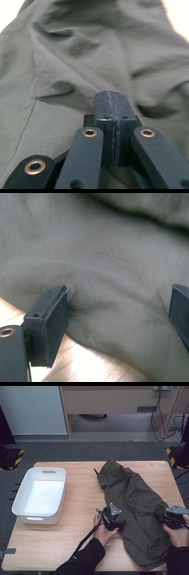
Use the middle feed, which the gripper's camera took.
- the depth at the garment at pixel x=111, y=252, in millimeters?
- 104 millimeters.
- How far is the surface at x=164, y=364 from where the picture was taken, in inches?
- Roughly 3.4 inches.
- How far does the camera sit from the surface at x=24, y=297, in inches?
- 3.7 inches.
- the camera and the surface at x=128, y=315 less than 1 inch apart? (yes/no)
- no
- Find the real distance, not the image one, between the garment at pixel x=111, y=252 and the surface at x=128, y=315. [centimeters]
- Looks like 4.1 centimeters.
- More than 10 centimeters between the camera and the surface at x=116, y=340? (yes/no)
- no
